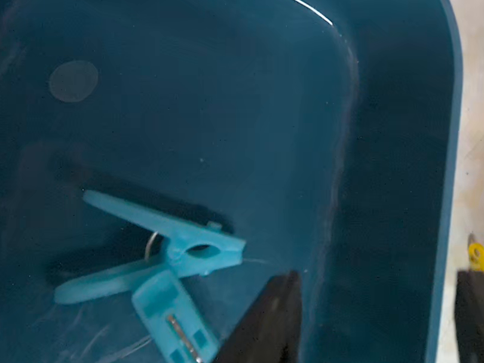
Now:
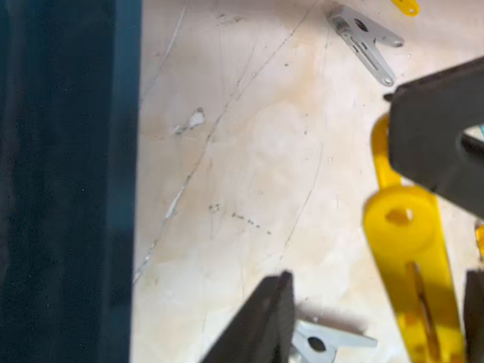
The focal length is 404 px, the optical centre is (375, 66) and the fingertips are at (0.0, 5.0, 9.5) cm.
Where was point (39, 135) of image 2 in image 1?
[346, 208]
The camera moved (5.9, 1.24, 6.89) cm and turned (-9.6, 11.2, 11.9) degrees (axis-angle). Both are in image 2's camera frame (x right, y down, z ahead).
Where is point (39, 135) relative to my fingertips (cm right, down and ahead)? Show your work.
Match in image 1: (346, 208)
Lens distortion: small
With the camera's turn undone = (346, 208) rotated by (9.6, -11.2, -11.9) degrees = (291, 149)
Disparity in x = 291 − 39 = 252 px
Pixels from centre = 291 − 375 = -84 px
Depth = (focal length × move right − pixels from centre × move ahead) / disparity = (404 × 5.9 − (-84) × 6.89) / 252 = (2383.6 − (-578.76)) / 252 = 2962.36 / 252 = 11.8 cm
Right of the camera = (x − centre x) × depth / focal length = (39 − 375) × 11.8 / 404 = -9.8 cm
Down from the camera = (y − centre y) × depth / focal length = (135 − 66) × 11.8 / 404 = 2.0 cm
From the fingertips = (right, down, depth) − fingertips = (-9.8, 2.0, 11.8) − (0.0, 5.0, 9.5) = (-9.8, -3.0, 2.3) cm
Is that point where the fingertips would close? no
